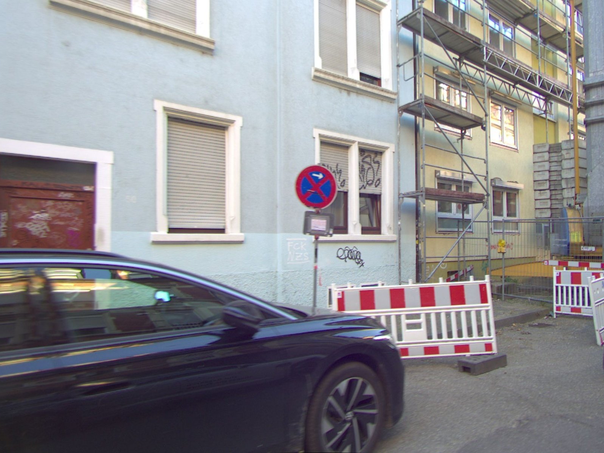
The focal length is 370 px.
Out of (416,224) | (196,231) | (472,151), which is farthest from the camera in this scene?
(472,151)

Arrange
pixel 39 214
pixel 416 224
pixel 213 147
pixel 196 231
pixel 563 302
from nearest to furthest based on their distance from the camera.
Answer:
pixel 39 214
pixel 196 231
pixel 213 147
pixel 563 302
pixel 416 224

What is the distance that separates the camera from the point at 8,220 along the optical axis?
536 centimetres

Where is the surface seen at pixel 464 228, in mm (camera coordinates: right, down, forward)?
(4853, 46, 10795)

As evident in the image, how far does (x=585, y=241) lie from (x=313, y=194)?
844 cm

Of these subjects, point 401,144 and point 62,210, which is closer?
point 62,210

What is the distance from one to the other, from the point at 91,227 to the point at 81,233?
220 mm

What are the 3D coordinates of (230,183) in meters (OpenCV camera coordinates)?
(-1.31, -0.76, 6.96)

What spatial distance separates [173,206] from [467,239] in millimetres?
8319

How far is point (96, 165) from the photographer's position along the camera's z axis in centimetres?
580

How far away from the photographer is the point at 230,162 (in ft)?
22.8

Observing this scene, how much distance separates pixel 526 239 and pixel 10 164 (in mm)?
14118

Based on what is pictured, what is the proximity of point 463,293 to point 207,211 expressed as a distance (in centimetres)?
450

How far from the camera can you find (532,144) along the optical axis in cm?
1143

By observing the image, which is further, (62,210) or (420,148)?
(420,148)

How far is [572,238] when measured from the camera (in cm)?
926

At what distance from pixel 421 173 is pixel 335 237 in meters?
2.42

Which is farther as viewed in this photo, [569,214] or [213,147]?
[569,214]

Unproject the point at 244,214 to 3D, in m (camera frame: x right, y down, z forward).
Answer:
(-1.07, -0.22, 7.05)

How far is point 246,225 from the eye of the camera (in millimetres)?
7051

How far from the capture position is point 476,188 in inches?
436

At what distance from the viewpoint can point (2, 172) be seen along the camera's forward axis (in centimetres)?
532

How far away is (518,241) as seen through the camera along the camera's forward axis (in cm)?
1237
